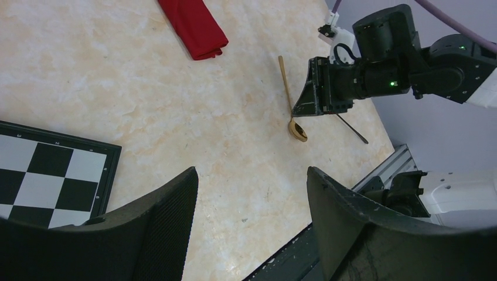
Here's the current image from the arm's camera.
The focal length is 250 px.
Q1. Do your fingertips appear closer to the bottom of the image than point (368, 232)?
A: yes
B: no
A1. B

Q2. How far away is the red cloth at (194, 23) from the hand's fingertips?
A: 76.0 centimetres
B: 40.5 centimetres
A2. B

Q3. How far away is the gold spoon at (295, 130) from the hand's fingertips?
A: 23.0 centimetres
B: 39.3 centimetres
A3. B

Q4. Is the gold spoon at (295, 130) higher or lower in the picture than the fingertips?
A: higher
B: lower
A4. A

